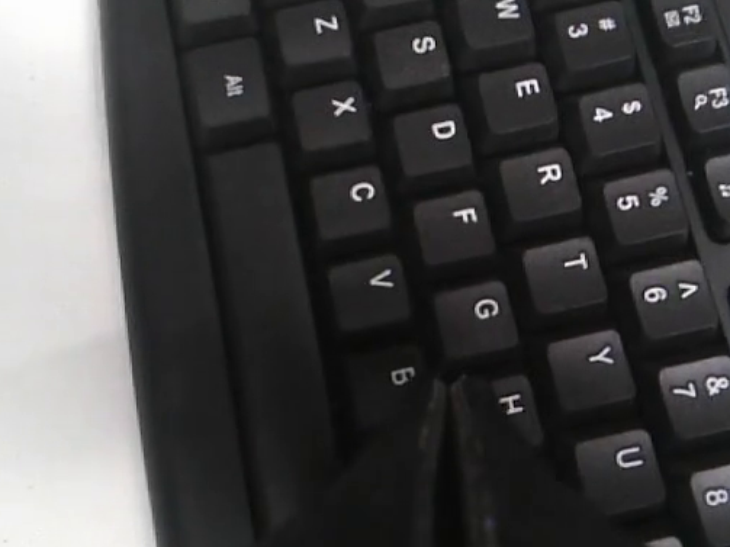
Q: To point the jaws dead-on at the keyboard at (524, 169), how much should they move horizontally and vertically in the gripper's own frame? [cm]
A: right: 1.6; up: 4.2
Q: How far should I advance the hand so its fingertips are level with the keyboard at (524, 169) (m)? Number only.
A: 0.041
